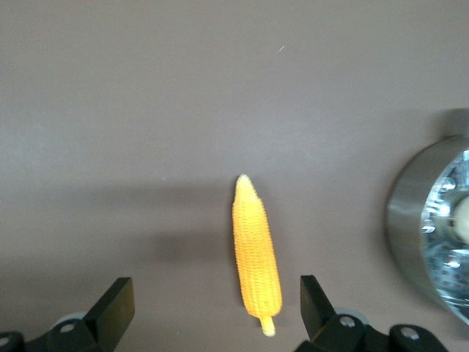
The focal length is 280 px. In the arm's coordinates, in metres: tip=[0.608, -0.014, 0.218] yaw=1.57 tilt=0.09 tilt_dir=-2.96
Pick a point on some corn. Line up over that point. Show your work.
Corn: at (261, 291)
Spot straight below the gripper: (229, 218)
Offset right in the picture: about 0.037 m
Offset up in the picture: about -0.084 m
Picture right, in the arm's axes = (cos(yaw), sin(yaw)) = (cos(1.57), sin(1.57)) = (0.001, 1.000)
Picture up, in the arm's axes = (-sin(yaw), cos(yaw)) = (-1.000, 0.001)
Move = offset right * picture right + offset up * picture up = 0.037 * (0.001, 1.000) + (-0.084) * (-1.000, 0.001) = (0.084, 0.037) m
New position = tip + move = (0.608, -0.014) + (0.084, 0.037) = (0.692, 0.023) m
Distance to move = sqrt(0.084^2 + 0.037^2) = 0.092 m
Lined up before moving (within 0.02 m)? 0.092 >= 0.02, so no
